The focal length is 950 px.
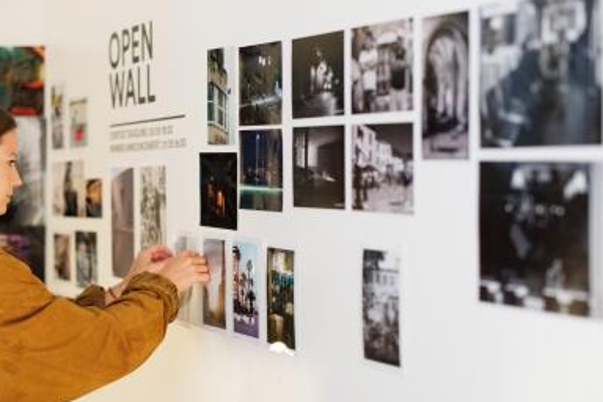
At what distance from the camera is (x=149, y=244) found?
2887 mm

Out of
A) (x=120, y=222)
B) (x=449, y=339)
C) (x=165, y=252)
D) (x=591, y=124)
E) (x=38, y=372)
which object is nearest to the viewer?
(x=591, y=124)

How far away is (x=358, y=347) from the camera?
6.58 ft

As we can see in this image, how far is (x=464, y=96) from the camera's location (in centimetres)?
169

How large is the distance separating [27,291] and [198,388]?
75cm

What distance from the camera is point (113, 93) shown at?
3.14 m

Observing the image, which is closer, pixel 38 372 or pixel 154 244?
pixel 38 372

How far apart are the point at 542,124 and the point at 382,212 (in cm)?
47

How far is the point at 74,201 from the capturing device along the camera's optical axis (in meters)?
3.45

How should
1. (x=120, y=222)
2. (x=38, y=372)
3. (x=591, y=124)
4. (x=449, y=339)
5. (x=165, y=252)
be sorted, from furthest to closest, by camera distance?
(x=120, y=222) → (x=165, y=252) → (x=38, y=372) → (x=449, y=339) → (x=591, y=124)

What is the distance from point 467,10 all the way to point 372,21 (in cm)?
29

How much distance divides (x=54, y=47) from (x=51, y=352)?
5.89 ft

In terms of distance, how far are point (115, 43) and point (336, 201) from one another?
138cm

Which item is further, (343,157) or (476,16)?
(343,157)

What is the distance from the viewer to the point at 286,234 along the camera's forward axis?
2224mm

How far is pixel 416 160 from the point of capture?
180 centimetres

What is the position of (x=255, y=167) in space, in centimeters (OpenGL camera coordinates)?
(-11, 8, -232)

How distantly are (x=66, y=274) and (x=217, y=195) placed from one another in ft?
4.14

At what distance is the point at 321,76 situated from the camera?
2059 millimetres

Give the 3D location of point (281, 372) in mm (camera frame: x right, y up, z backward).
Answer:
(-47, -416, -2281)

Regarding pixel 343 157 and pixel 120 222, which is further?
pixel 120 222

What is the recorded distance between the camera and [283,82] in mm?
2194

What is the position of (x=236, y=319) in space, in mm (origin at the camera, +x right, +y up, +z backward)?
(-169, -308, -2453)
